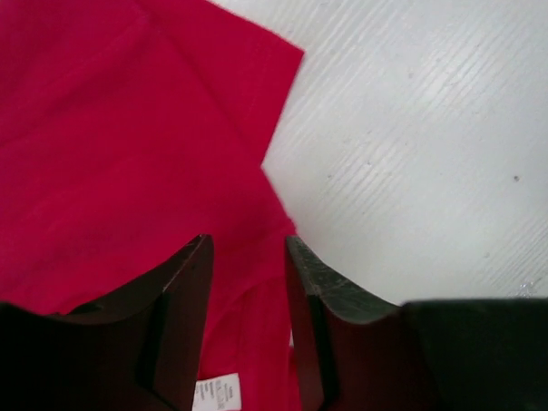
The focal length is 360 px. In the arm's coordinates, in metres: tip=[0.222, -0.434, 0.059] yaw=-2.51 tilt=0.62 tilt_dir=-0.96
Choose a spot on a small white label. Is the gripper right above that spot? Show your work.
Small white label: pixel (218, 395)
Where the gripper would land: (248, 216)
Error right in the image ≈ -0.019 m
Error up in the image ≈ -0.106 m
Image right, in the arm's axes = (cos(yaw), sin(yaw)) = (cos(-2.51), sin(-2.51)) = (-0.807, -0.590)
Image up, in the arm's axes = (-sin(yaw), cos(yaw)) = (0.590, -0.807)
Move = error right * image right + error up * image up = -0.019 * (-0.807, -0.590) + (-0.106) * (0.590, -0.807) = (-0.047, 0.097) m
Target = tip + move = (0.222, -0.434) + (-0.047, 0.097) = (0.175, -0.337) m
Distance to move = sqrt((-0.047)^2 + 0.097^2) = 0.108 m
Lined up (within 0.02 m)? 0.108 >= 0.02, so no
